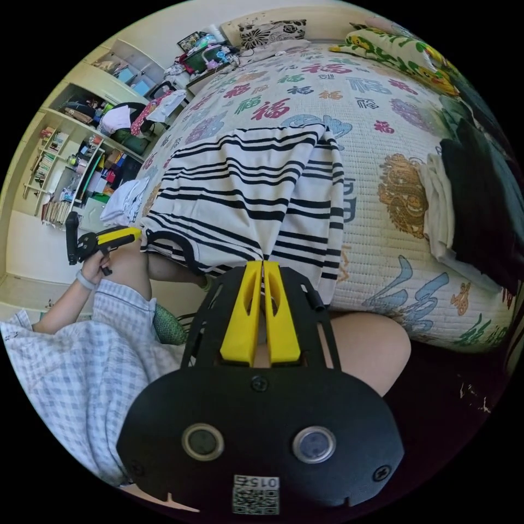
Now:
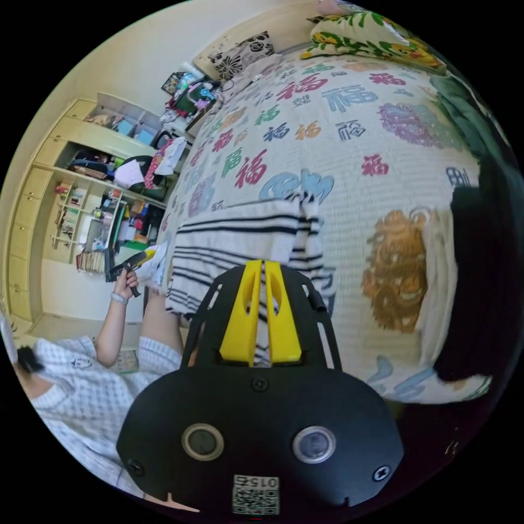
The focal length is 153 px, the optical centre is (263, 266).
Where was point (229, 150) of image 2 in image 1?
[245, 97]
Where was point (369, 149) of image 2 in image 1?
[380, 117]
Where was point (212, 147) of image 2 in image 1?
[223, 95]
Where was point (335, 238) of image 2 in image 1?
[354, 159]
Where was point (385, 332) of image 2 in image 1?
[401, 234]
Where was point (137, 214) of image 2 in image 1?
[112, 165]
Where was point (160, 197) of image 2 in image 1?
[139, 150]
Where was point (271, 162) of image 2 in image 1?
[293, 106]
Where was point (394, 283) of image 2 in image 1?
[403, 197]
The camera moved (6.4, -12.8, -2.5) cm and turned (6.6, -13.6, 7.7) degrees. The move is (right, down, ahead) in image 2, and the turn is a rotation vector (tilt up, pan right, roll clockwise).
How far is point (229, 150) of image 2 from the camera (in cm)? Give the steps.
In image 1: (245, 97)
Lens distortion: too large to triangulate
Depth by eye ≈ 40.8 cm
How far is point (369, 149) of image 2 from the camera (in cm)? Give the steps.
In image 1: (380, 117)
Lens distortion: too large to triangulate
Depth by eye ≈ 16.2 cm
